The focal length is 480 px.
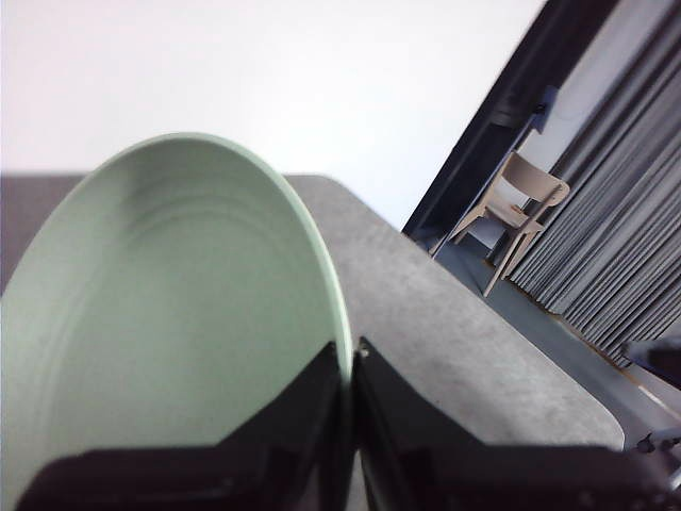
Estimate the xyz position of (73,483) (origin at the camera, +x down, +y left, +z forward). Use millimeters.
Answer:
(25, 30, 53)

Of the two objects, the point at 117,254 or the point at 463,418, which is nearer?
the point at 117,254

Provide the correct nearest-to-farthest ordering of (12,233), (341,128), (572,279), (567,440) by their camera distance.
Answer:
(12,233)
(567,440)
(341,128)
(572,279)

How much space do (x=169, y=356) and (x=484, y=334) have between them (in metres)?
0.756

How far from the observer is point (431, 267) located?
0.987m

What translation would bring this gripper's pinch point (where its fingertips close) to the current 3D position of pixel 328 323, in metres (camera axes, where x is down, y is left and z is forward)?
(-0.010, 0.007, 0.021)

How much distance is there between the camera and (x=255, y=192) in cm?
16.4

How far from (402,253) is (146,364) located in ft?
2.652

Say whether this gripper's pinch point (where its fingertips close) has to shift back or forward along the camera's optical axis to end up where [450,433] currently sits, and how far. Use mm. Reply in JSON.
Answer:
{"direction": "back", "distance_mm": 41}

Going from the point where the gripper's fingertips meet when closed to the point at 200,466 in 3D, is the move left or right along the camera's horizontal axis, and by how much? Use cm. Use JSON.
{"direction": "left", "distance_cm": 1.8}

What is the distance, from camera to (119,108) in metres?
0.646

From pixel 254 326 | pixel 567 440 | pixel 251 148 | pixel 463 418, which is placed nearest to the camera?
pixel 254 326

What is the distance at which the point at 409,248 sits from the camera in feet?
3.323

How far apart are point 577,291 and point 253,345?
11.879 feet

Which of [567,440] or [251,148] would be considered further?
[251,148]

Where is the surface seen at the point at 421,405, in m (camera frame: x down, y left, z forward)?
(0.028, -0.014, 0.093)

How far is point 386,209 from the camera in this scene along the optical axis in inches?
59.88

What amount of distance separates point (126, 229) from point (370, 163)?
108.6 centimetres

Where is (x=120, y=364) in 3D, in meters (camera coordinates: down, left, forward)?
(0.042, 0.089, 0.189)

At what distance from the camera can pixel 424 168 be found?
152.4cm

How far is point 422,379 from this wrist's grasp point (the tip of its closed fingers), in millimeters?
572

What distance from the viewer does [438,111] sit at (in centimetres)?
133.7

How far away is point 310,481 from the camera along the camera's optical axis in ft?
0.268

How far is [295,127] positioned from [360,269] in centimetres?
31.4

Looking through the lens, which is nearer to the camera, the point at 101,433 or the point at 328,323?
the point at 328,323

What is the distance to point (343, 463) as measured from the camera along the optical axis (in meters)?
0.110

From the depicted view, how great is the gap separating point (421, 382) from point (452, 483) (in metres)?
0.631
